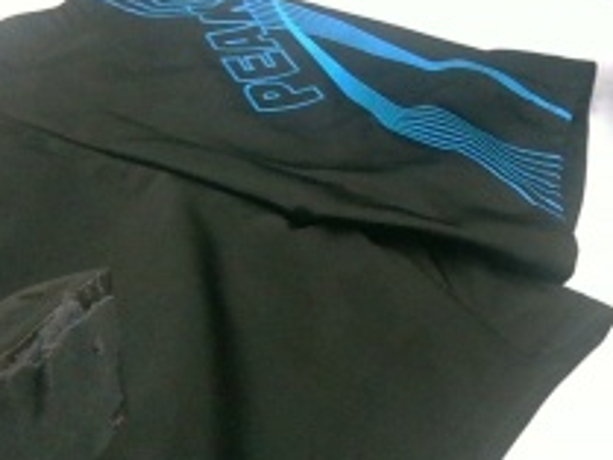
Order the surface at (570, 156) and the surface at (239, 288) by distance to the camera: which is closest?
[A] the surface at (570, 156)
[B] the surface at (239, 288)
B
So how far away from us is the surface at (159, 382) in this picture?
[A] 0.126 m
[B] 0.336 m
[C] 0.206 m
C
Is it more than 0.9 m from the camera to the surface at (148, 54)?
[A] No
[B] Yes
A
Between the surface at (591, 98) and the surface at (570, 156), how far is it?
[A] 0.071 m
[B] 0.036 m
A
Which is nearest the camera out of the surface at (467, 92) and the surface at (576, 250)?
[A] the surface at (467, 92)
[B] the surface at (576, 250)
B
How far into the scene is the surface at (591, 98), counting from the camera?
[A] 1.482 m
[B] 0.380 m
[C] 0.750 m
[D] 0.192 m
B
